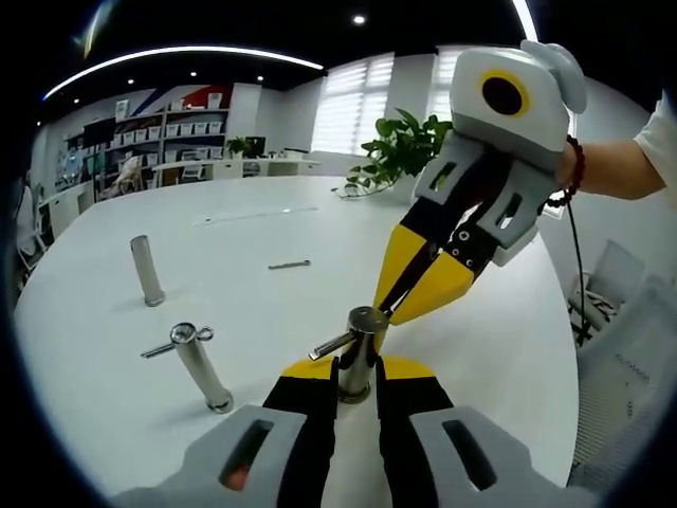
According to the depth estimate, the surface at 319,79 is 3.43 m from the camera.
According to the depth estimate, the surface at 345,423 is 0.11 m from the camera.
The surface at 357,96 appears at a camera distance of 2.95 m.
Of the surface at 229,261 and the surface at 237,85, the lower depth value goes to the surface at 229,261.
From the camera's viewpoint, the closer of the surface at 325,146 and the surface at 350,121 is the surface at 350,121.
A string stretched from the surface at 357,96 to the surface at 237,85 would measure 2.99 m.
